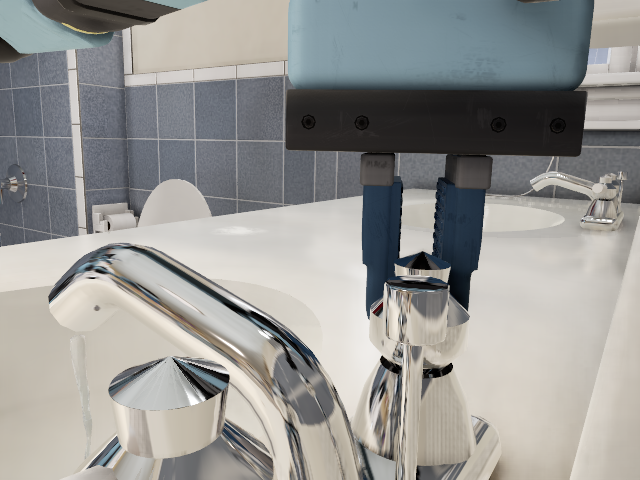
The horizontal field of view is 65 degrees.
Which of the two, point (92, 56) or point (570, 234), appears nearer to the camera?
point (570, 234)

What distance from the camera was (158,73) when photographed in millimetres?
1919

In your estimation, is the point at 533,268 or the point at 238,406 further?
the point at 533,268

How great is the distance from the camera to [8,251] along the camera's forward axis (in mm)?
503

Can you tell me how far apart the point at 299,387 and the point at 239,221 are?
0.624 metres

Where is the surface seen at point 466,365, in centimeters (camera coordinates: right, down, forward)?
(7.9, 6.8, 27.1)

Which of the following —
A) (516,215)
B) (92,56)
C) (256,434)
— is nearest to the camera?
(256,434)

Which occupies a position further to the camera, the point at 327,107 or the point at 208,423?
the point at 327,107

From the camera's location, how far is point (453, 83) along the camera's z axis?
0.160 metres

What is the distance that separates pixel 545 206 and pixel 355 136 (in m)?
1.023

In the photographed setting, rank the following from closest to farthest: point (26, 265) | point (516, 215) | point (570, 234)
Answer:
point (26, 265), point (570, 234), point (516, 215)

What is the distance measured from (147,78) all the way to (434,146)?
2.019 m

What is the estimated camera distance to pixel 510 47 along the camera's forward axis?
15.4cm

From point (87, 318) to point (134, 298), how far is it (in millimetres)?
36

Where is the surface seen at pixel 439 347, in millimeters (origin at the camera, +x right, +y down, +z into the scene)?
(36, 32, 151)

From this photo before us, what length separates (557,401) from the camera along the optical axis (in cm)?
22.6

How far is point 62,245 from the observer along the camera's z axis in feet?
1.764

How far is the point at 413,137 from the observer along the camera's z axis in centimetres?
16.4

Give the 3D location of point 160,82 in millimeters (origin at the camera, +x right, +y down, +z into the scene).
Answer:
(-609, -601, 1920)

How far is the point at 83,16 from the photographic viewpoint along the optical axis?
1.062 ft

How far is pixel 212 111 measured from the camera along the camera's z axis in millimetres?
1794

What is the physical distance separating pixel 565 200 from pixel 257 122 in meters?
0.985

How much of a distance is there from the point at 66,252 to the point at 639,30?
574 millimetres
